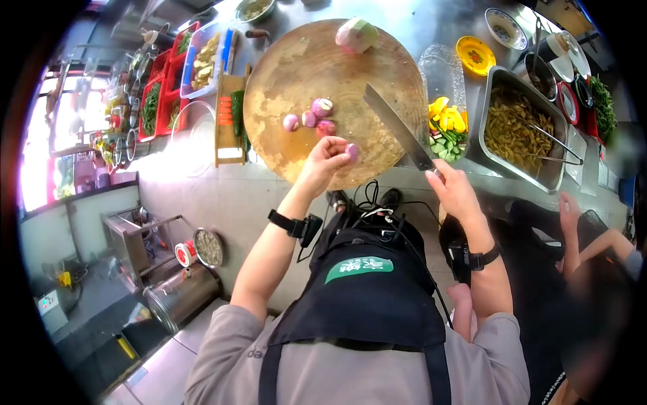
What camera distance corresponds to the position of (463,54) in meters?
0.414

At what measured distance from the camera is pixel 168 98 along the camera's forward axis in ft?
2.029

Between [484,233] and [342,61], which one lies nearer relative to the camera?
[484,233]

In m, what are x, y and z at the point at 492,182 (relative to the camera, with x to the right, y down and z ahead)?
(1.192, -0.152, 1.238)

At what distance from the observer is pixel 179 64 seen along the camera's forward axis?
23.31 inches

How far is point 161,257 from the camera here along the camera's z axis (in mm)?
1833

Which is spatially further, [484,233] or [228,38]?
[228,38]

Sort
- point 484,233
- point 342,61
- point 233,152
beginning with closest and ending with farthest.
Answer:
1. point 484,233
2. point 342,61
3. point 233,152

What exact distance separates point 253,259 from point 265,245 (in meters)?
0.036

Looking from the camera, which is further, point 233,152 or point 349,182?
point 233,152

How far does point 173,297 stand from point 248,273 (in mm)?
1732

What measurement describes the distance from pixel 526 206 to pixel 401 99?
1641 millimetres

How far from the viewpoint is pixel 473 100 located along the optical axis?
0.460 meters

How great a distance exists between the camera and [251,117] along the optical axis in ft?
1.626

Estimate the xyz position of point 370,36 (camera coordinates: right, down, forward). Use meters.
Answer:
(0.076, -0.364, 0.344)

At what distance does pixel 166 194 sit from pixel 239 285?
7.672 feet

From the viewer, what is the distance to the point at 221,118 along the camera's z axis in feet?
1.738

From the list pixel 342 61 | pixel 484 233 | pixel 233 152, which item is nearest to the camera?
pixel 484 233

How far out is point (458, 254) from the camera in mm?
355

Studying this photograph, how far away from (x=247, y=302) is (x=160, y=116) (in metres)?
0.887

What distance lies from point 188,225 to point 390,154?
216.9 cm

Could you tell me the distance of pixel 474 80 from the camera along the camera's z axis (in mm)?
433

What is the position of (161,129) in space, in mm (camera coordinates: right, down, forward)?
(-759, -318, 622)
